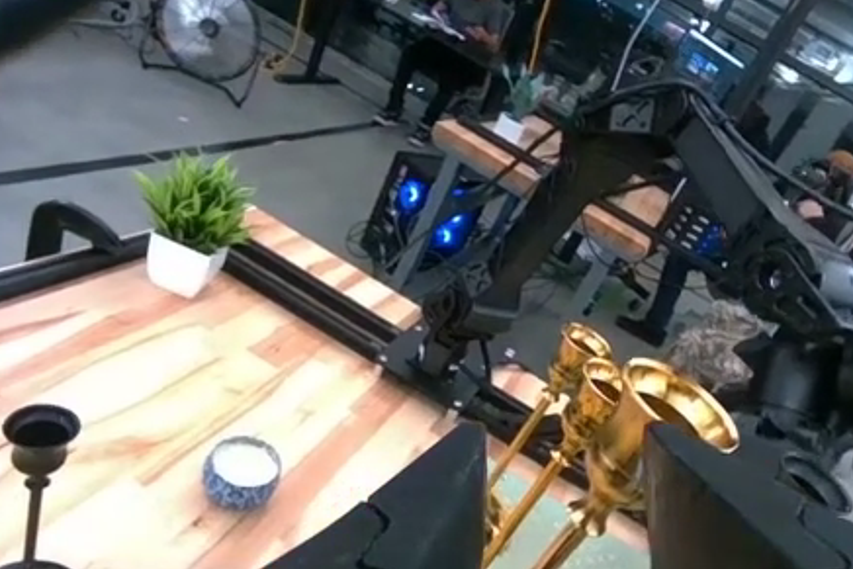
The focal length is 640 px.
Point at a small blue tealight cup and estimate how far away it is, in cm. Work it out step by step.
Position in the image: (243, 462)
Endpoints: (204, 473), (280, 473)
Size in the image = 280 - 204 = 76 px
Actual size ≈ 6.2 cm
Distance from the camera = focal length · actual size / size in the image = 640 · 6.2 / 76 = 52.2 cm
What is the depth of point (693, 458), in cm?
8.9
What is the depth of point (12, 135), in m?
2.692
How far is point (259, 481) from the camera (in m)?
0.554
